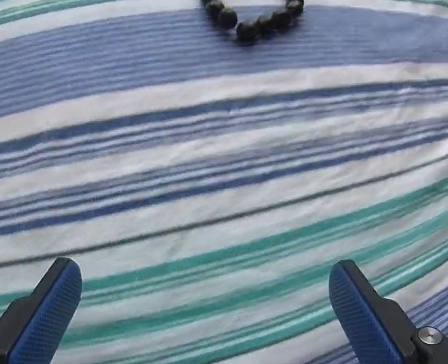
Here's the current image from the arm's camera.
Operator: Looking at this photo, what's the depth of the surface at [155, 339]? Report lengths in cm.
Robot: roughly 13.2 cm
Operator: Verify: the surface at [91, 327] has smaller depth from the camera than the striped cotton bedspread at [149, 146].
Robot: yes
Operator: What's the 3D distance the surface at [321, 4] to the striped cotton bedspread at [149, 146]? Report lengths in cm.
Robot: roughly 15.6 cm
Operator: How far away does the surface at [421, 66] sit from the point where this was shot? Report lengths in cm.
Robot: roughly 21.6 cm
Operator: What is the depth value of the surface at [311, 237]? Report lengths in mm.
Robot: roughly 160 mm
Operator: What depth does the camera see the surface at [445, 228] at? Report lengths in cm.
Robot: roughly 18.0 cm
